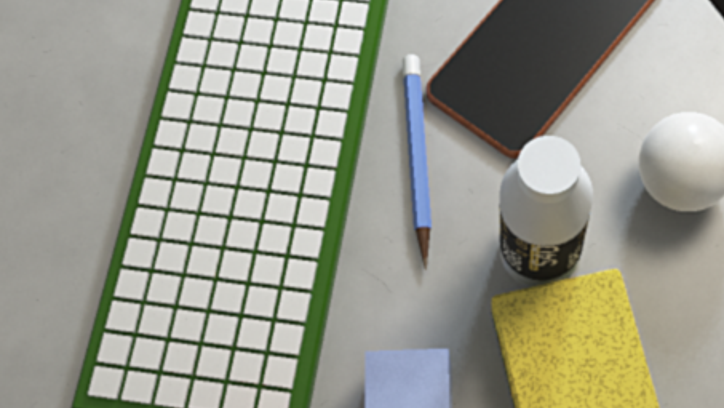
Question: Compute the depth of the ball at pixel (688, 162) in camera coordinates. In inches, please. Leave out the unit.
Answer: 23.3

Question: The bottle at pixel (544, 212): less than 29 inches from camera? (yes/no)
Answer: Yes.

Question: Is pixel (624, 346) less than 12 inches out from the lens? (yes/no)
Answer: No.

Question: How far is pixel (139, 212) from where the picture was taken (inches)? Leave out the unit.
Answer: 26.0

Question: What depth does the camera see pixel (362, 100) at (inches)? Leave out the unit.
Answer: 26.5

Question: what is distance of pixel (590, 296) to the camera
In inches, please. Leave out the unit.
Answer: 23.6

